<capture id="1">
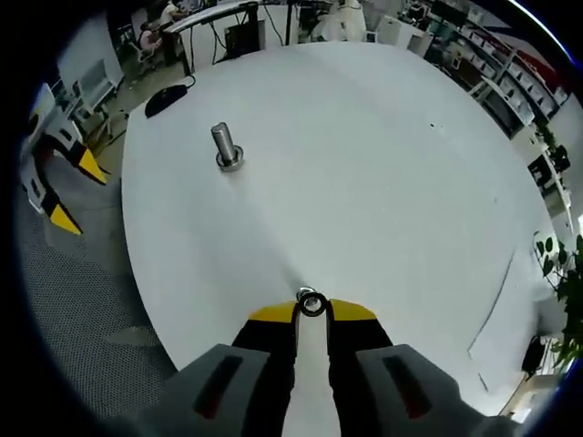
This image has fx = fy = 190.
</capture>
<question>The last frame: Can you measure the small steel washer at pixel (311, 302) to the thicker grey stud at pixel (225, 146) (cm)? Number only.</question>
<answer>18.6</answer>
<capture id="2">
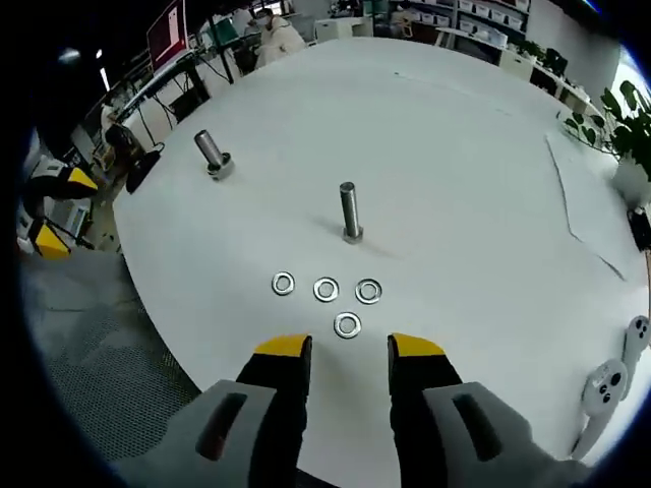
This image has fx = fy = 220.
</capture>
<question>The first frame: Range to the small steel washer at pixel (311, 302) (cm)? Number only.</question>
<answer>12.2</answer>
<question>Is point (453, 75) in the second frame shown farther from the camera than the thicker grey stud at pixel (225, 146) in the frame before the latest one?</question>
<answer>yes</answer>
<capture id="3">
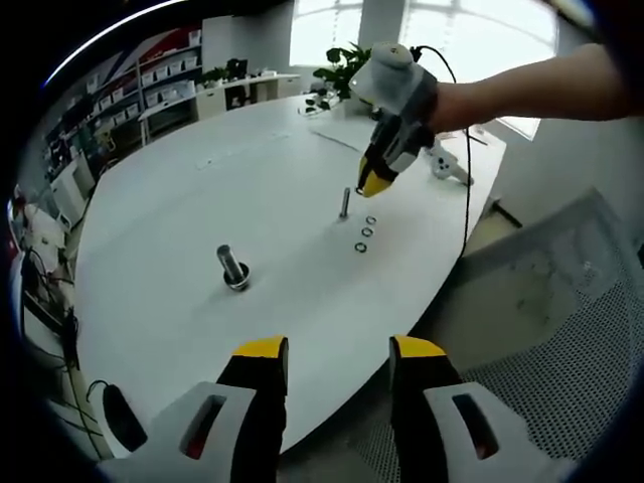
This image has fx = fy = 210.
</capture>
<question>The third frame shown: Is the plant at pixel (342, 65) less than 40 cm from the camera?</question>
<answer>no</answer>
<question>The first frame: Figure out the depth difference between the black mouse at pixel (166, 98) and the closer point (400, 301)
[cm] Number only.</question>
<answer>9.9</answer>
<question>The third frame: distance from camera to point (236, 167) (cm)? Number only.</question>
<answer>45.6</answer>
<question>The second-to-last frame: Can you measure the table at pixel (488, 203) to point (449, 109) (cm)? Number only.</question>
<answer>19.5</answer>
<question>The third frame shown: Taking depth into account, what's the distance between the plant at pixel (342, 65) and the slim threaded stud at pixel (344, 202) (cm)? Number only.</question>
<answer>85.5</answer>
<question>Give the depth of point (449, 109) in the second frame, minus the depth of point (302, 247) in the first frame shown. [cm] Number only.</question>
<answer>5.7</answer>
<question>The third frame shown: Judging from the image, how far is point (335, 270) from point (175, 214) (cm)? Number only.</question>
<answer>34.1</answer>
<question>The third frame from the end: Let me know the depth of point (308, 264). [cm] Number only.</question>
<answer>19.9</answer>
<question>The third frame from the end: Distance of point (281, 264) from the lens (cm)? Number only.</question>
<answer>19.7</answer>
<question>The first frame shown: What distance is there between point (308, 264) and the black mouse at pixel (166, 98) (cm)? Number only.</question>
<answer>46.0</answer>
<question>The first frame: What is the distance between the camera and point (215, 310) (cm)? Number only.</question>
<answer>17.2</answer>
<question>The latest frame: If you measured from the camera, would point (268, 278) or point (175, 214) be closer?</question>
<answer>point (268, 278)</answer>
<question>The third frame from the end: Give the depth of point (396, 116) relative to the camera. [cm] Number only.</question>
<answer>30.8</answer>
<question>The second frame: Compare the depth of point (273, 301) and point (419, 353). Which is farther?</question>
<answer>point (273, 301)</answer>
